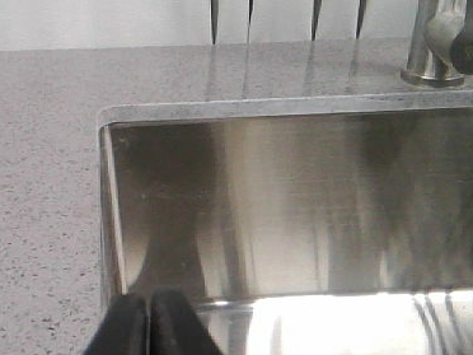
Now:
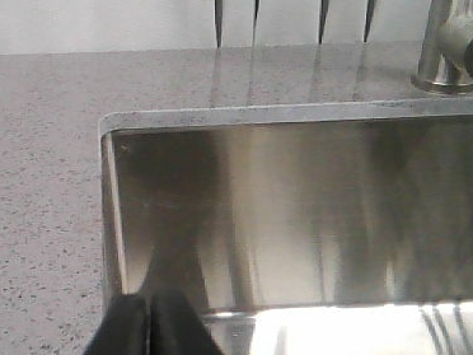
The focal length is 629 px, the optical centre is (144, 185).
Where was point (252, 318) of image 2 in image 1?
[249, 307]
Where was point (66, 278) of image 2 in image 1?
[66, 258]
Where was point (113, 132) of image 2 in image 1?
[111, 125]
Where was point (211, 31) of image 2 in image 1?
[207, 27]
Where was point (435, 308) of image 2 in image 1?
[427, 297]
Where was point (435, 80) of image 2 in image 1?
[423, 75]
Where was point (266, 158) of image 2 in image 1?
[260, 150]
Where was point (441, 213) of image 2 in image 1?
[431, 203]
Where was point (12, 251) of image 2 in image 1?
[14, 234]
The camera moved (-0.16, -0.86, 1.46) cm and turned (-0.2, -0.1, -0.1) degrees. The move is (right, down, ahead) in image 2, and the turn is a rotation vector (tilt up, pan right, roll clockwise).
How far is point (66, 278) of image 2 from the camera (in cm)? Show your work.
Match in image 1: (66, 258)
Lens distortion: small
Without the rotation = (66, 258) rotated by (0.2, 0.1, 0.1) degrees = (67, 256)
Parallax in y = 256 − 278 = -22 px
Pixels from centre = 256 − 185 = 71 px
Depth = (focal length × move down − pixels from centre × move ahead) ÷ parallax = (629 × (-0.86) − 71 × 1.46) ÷ (-22) = (-540.94 − 103.66) ÷ (-22) = -644.6 ÷ (-22) = 29.3 cm
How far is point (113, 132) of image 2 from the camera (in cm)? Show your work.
Match in image 1: (111, 125)
Lens distortion: small
Without the rotation = (111, 125) rotated by (0.2, 0.1, 0.1) degrees = (112, 123)
Parallax in y = 123 − 132 = -9 px, too small to triangulate
Depth by eye ≈ 48.5 cm
